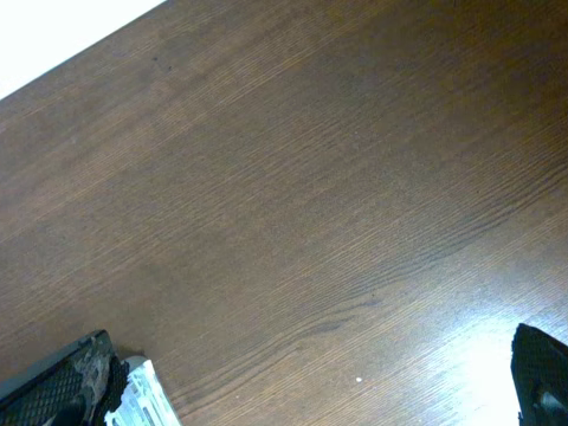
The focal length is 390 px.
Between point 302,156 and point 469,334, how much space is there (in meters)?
0.26

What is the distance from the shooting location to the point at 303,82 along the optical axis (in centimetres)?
43.7

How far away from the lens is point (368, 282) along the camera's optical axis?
414 millimetres

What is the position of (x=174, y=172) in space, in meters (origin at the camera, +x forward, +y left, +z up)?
(0.438, 0.123, 0.046)

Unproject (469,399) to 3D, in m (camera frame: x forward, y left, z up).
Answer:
(0.398, -0.197, -0.198)

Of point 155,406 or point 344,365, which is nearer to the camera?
point 155,406

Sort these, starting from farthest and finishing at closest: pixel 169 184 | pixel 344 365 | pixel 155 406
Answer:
pixel 169 184 > pixel 344 365 > pixel 155 406

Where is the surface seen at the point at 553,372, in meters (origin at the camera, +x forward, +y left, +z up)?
(0.075, -0.055, -0.032)

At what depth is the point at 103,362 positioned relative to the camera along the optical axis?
0.09 meters

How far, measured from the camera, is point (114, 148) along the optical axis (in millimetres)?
445

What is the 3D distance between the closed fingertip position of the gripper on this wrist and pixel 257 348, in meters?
0.34

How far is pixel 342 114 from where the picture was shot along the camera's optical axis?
43.1cm

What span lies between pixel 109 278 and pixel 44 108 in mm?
214

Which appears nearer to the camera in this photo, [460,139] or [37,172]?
[460,139]

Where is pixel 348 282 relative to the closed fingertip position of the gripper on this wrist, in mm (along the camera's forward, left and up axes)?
(321, -67, -41)

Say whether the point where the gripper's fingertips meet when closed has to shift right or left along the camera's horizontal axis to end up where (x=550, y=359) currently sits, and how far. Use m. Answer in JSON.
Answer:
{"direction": "right", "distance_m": 0.051}

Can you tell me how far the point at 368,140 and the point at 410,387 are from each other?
0.27 meters

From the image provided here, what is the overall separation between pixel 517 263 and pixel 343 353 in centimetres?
21.2

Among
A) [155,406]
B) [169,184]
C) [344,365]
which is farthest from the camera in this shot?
[169,184]

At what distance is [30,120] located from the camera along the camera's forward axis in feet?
1.49

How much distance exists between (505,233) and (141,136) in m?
0.42

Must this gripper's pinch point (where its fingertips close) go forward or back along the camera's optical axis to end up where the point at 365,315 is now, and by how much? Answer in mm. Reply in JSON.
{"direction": "forward", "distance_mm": 317}

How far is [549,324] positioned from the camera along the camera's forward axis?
39.8cm

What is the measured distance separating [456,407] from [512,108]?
1.094 ft

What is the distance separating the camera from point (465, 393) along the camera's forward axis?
0.40 meters

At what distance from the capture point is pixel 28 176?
17.65 inches

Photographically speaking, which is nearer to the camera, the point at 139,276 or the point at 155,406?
the point at 155,406
